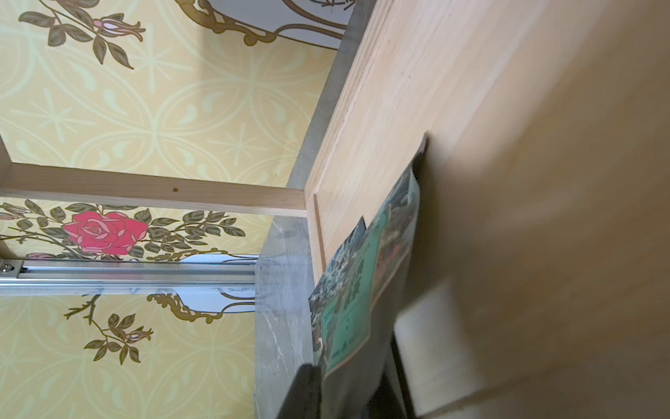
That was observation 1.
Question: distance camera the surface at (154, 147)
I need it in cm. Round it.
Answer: 41 cm, roughly.

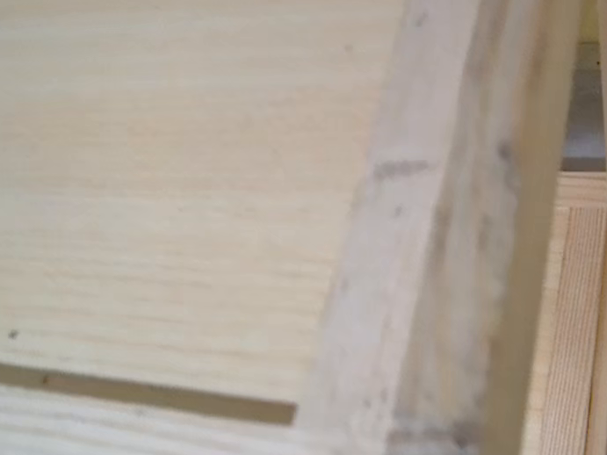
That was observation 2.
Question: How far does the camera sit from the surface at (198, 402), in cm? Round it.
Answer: 8 cm or so.

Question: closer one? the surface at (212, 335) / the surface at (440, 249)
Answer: The surface at (440, 249) is nearer the lens.

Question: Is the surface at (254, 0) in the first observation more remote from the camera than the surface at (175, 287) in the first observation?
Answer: no

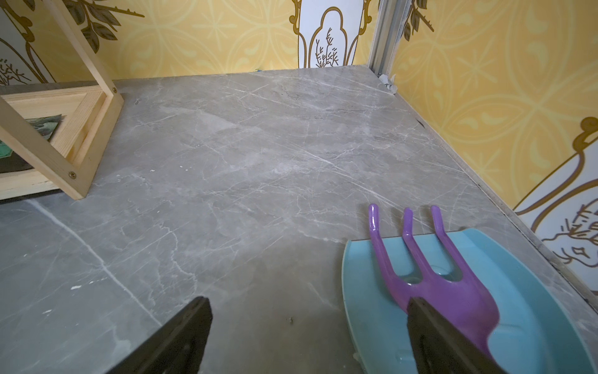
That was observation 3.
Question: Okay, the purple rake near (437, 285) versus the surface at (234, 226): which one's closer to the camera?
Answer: The purple rake near (437, 285), it seems.

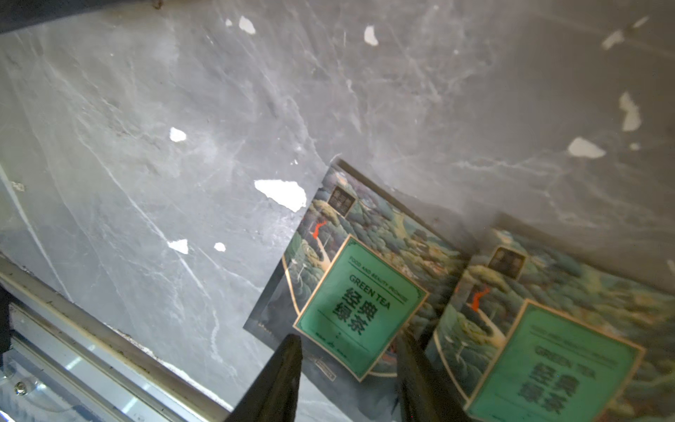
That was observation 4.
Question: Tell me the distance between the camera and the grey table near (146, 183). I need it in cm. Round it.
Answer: Approximately 13 cm.

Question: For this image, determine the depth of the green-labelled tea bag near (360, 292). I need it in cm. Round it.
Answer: Somewhere near 10 cm.

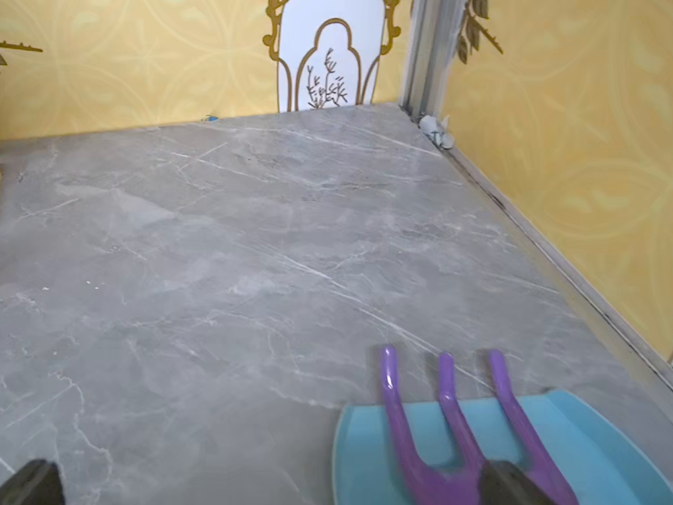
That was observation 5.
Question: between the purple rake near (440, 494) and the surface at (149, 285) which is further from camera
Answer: The surface at (149, 285) is more distant.

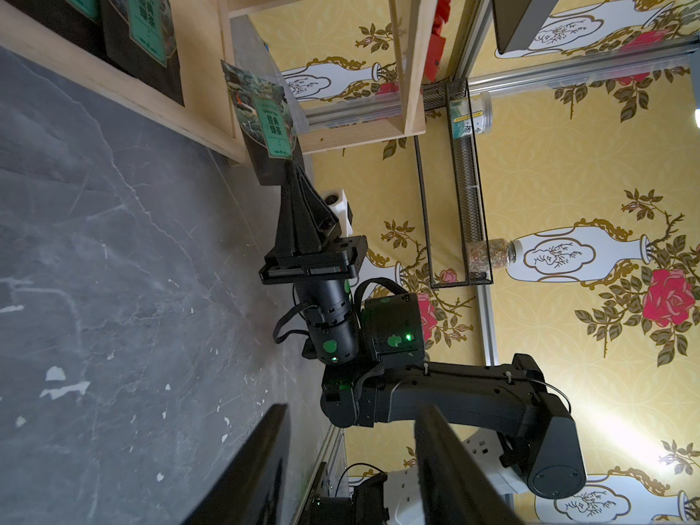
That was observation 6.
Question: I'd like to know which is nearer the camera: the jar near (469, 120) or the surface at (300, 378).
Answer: The surface at (300, 378) sits closer.

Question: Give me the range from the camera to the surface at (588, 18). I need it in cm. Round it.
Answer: Looks like 59 cm.

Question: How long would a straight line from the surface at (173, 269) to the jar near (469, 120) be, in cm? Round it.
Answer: approx 65 cm

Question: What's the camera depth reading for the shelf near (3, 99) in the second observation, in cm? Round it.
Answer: Depth: 14 cm.

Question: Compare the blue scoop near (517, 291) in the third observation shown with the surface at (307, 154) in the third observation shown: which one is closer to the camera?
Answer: Should be the blue scoop near (517, 291) in the third observation shown.

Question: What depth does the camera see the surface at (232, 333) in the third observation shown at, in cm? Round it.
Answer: It's about 14 cm away.

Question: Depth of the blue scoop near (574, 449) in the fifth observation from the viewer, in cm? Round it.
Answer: The depth is 24 cm.

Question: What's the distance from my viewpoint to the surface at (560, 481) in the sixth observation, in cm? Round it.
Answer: About 34 cm.

